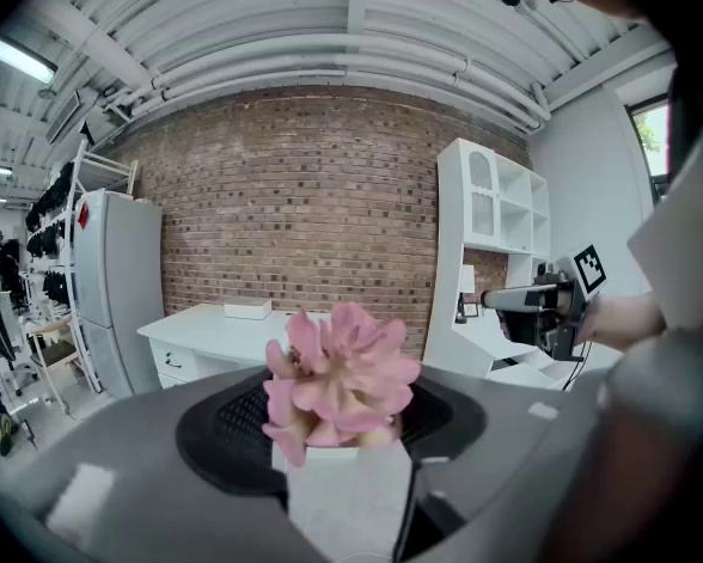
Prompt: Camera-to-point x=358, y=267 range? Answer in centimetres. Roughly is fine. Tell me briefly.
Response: Close to 123 centimeters.

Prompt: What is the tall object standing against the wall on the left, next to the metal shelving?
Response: It is a refrigerator.

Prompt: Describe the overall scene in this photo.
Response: This is a wide-angle view of an indoor workspace with a brick wall and exposed white pipes along the ceiling. White furniture stands along the wall, with a fridge and shelving on the left. A person's arm is on the right near a handheld device, and a pink flower-like object is in the foreground.

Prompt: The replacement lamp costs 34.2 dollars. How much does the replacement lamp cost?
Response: The replacement lamp costs 34.2 dollars.

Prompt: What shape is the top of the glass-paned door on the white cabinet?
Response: Rounded, like an arch.

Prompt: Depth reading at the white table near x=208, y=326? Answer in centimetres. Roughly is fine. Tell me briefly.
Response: It's roughly 80 centimeters from the lens.

